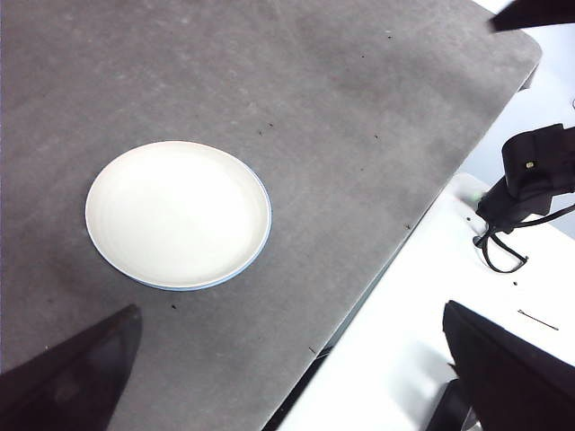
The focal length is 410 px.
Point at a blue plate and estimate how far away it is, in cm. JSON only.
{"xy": [254, 252], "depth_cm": 48.3}
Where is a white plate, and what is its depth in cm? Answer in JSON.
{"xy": [179, 213], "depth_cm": 50.2}
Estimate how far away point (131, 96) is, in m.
0.584
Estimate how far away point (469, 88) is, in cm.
74.2
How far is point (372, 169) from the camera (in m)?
0.600
